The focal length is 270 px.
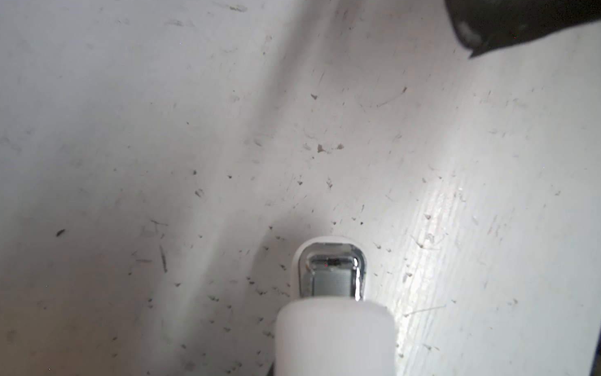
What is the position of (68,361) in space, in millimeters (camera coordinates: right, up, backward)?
(-98, -69, -125)

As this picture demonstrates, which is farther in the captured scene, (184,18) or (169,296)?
(184,18)

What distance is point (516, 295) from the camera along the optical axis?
4.81 inches

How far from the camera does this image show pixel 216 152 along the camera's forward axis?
137mm

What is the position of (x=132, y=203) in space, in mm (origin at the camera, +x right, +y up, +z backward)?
(-76, -7, -134)

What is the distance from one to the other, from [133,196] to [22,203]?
48 millimetres

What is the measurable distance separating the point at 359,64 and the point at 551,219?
0.403 feet

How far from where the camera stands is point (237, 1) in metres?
0.149

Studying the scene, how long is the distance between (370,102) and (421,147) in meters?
0.033

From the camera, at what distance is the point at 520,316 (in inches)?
4.75

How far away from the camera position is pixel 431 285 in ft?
0.407

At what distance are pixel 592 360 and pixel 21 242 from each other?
27.1 centimetres

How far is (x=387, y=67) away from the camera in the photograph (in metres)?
0.142

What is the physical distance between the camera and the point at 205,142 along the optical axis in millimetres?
138

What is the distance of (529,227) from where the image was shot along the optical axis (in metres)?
0.127

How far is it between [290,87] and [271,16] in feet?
0.122

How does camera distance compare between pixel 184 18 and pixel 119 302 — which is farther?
pixel 184 18

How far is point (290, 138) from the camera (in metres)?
0.137

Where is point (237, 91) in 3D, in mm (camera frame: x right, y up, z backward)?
(-30, 45, -142)

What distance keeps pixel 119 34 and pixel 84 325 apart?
0.420 feet
